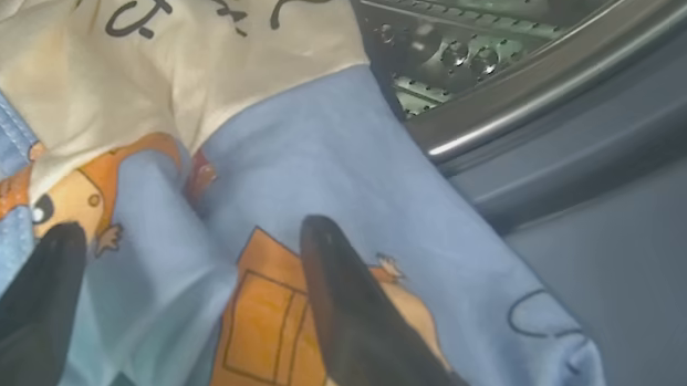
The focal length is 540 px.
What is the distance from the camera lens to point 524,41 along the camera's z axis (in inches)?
10.64

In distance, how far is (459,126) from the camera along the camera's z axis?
156mm

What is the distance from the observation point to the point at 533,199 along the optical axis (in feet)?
0.47

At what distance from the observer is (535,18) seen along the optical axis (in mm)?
270

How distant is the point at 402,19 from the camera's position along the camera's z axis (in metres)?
0.32

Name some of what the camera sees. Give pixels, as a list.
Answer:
- cream garment [153,6]
- blue garment [342,159]
- clothes [186,117]

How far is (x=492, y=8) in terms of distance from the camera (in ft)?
0.94

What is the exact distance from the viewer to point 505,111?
0.496 ft

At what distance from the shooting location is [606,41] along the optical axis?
14.2cm
